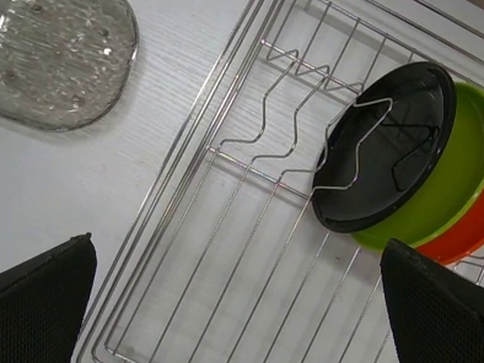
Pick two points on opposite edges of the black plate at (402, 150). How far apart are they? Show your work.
True span ~ 14.5 cm
Opposite edges: (328, 227), (440, 67)
Span in pixels = sqrt((440 - 328)**2 + (227 - 67)**2) = 195 px
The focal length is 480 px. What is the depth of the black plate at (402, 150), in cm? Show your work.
Depth = focal length * true span / span in pixels = 480 * 14.5 / 195 = 35.7 cm
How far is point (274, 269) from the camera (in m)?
0.45
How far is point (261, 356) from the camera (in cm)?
44.1
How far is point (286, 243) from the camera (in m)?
0.44
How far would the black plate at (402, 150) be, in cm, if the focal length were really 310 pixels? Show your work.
Depth = focal length * true span / span in pixels = 310 * 14.5 / 195 = 23.1 cm
